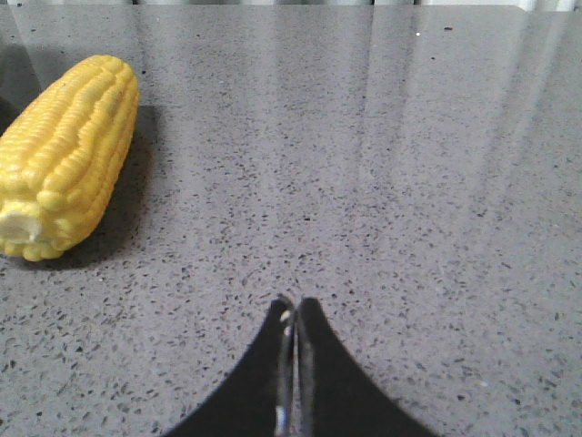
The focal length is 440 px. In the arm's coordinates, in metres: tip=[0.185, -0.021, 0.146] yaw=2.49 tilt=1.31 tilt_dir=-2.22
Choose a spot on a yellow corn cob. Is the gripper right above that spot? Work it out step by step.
Yellow corn cob: at (64, 154)
Spot straight below the gripper: (298, 411)
Error right in the image ≈ -0.090 m
Error up in the image ≈ 0.081 m
Image right, in the arm's axes = (cos(yaw), sin(yaw)) = (cos(2.49), sin(2.49)) = (-0.795, 0.606)
Image up, in the arm's axes = (-sin(yaw), cos(yaw)) = (-0.606, -0.795)
Move = error right · image right + error up · image up = -0.090 · (-0.795, 0.606) + 0.081 · (-0.606, -0.795) = (0.022, -0.119) m
Goal = tip + move = (0.185, -0.021) + (0.022, -0.119) = (0.207, -0.140) m
Length of the move = √(0.022² + (-0.119)²) = 0.121 m
Lined up (within 0.02 m)? 0.121 ≥ 0.02, so no
